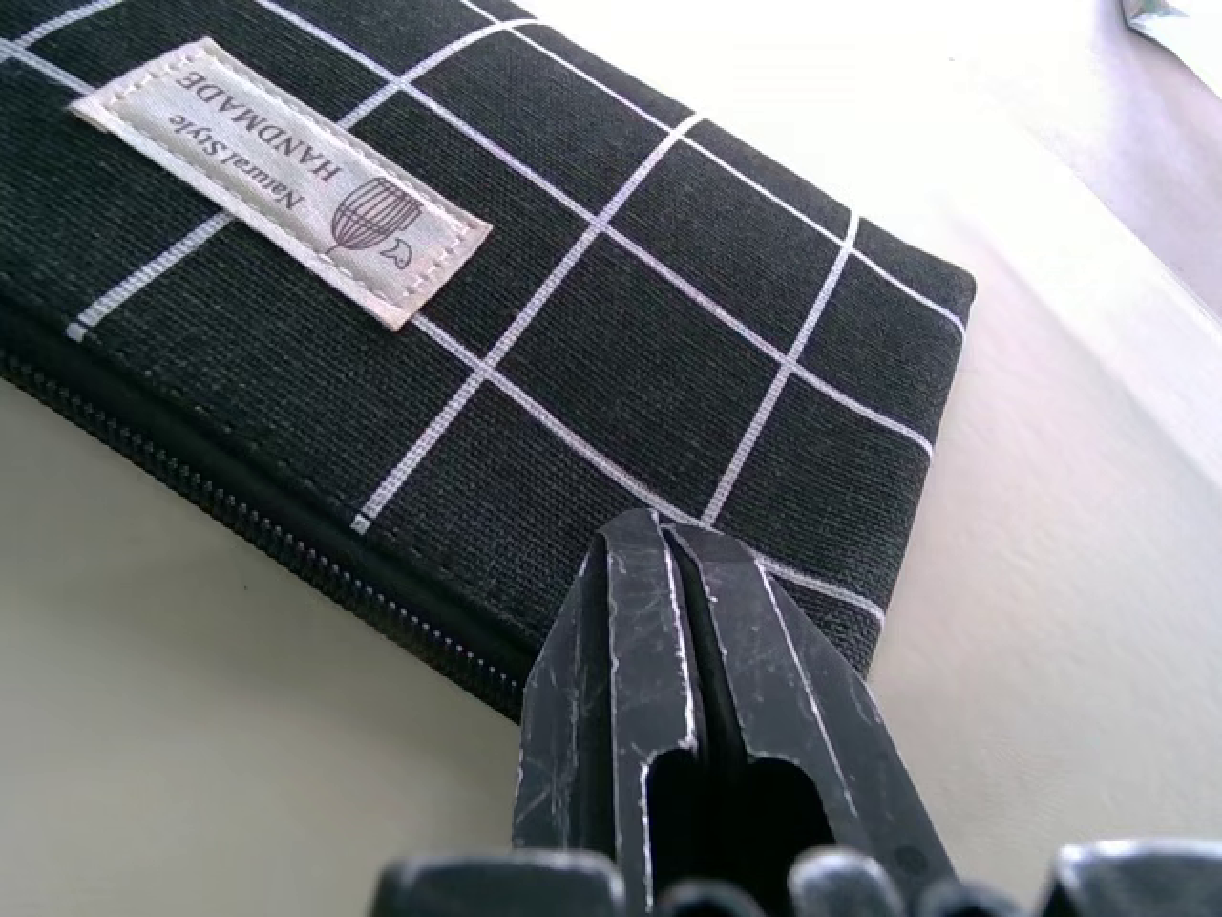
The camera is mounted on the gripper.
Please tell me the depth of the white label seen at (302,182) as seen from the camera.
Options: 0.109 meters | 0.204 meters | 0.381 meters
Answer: 0.109 meters
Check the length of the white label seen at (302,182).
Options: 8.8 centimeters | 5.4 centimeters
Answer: 5.4 centimeters
